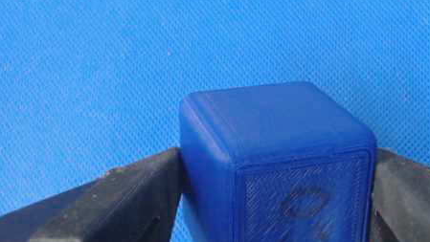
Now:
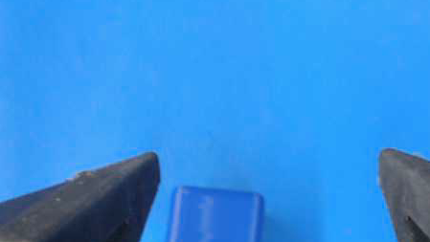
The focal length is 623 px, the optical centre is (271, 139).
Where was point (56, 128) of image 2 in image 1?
[25, 96]
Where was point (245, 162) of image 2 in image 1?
hidden
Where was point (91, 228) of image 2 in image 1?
on the gripper
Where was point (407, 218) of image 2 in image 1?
on the gripper
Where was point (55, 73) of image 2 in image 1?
[29, 12]
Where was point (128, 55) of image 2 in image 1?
out of view
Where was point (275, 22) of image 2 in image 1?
out of view
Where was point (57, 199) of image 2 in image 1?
on the gripper
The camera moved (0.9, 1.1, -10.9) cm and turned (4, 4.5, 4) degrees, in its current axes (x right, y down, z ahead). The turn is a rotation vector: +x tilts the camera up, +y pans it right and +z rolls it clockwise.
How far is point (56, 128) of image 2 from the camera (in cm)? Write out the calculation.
Same point in image 1: (25, 96)
Lens distortion: small
With the camera's turn undone = (25, 96) rotated by (-4, -4.5, -4) degrees = (-34, 158)
Shift in x = -34 - 56 = -90 px
Pixels from centre = -34 - 271 = -305 px
Depth = (focal length * move right - pixels from centre * move ahead) / shift = (623 * 0.9 - (-305) * (-10.9)) / (-90) = (560.7 - 3324.5) / (-90) = -2763.8 / (-90) = 30.7 cm
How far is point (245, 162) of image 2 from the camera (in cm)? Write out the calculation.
Same point in image 1: hidden, so can't triangulate
Depth by eye: about 30.5 cm
